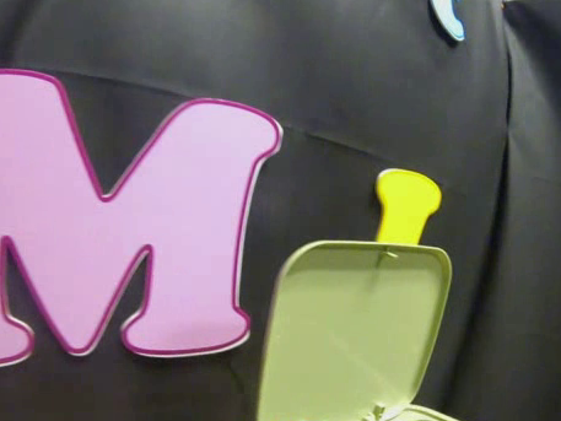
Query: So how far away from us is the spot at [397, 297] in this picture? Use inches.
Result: 12.7 inches.
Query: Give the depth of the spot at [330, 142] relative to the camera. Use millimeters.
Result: 478 millimeters.
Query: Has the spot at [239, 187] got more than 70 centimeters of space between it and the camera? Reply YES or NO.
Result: NO.
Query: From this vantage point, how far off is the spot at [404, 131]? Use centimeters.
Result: 56.0 centimeters.
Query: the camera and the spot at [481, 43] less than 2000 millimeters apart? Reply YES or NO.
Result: YES.
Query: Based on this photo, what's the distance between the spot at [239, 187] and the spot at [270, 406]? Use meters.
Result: 0.249 meters.
